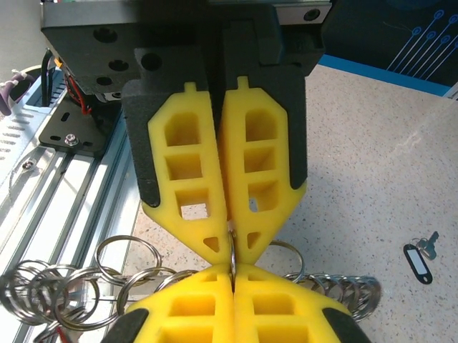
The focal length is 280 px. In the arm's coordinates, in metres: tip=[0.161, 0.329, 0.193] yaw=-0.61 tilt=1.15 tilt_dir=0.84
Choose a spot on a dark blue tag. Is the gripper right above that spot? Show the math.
Dark blue tag: pixel (416, 259)
Where the gripper would land: below the picture
Gap right in the picture ≈ 0.281 m
Gap up in the picture ≈ 0.101 m
Picture right, in the arm's axes = (cos(yaw), sin(yaw)) = (cos(-0.61), sin(-0.61)) = (0.820, -0.573)
Picture up, in the arm's axes = (-sin(yaw), cos(yaw)) = (0.573, 0.820)
Move = gap right × picture right + gap up × picture up = 0.281 × (0.820, -0.573) + 0.101 × (0.573, 0.820) = (0.288, -0.078) m
Goal = tip + move = (0.161, 0.329) + (0.288, -0.078) = (0.449, 0.251) m
Length of the move = √(0.288² + (-0.078)²) = 0.298 m
Lined up (within 0.02 m)? 0.298 ≥ 0.02, so no
